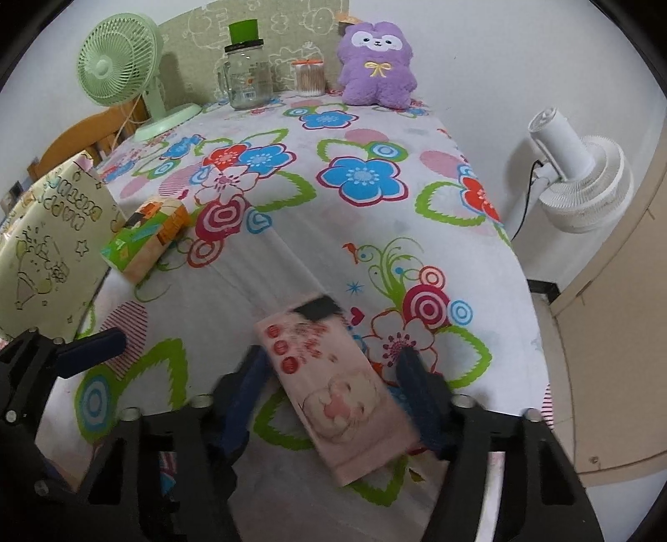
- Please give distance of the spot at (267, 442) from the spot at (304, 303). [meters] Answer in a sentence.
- The 3D distance between the spot at (267, 442) and the spot at (304, 303) comes to 0.073 meters.
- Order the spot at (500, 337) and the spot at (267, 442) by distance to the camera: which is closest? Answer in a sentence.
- The nearer to the camera, of the spot at (500, 337) and the spot at (267, 442), is the spot at (267, 442).
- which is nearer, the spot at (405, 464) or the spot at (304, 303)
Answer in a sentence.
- Of the spot at (405, 464) and the spot at (304, 303), the shallower in depth is the spot at (405, 464).
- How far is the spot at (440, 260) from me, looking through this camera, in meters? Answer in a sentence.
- The spot at (440, 260) appears at a camera distance of 0.157 meters.
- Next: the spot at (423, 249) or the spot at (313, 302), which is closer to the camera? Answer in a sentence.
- Between the spot at (423, 249) and the spot at (313, 302), the lens is nearest to the spot at (313, 302).
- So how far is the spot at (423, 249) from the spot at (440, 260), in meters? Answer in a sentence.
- The 3D distance between the spot at (423, 249) and the spot at (440, 260) comes to 0.014 meters.
